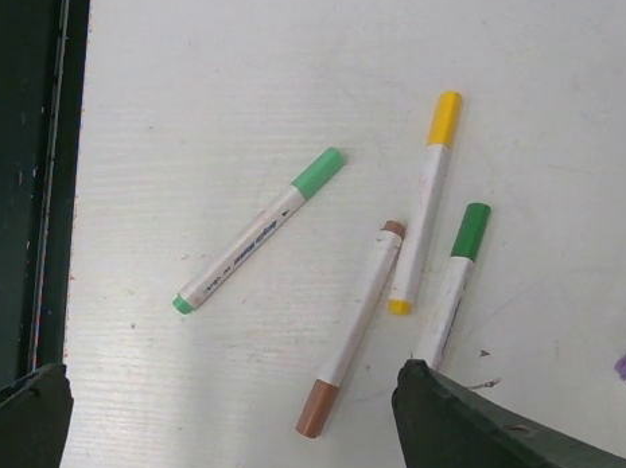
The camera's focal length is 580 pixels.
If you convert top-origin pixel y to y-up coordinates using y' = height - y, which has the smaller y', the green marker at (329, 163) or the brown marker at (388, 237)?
the brown marker

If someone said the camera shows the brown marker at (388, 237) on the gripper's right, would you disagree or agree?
agree

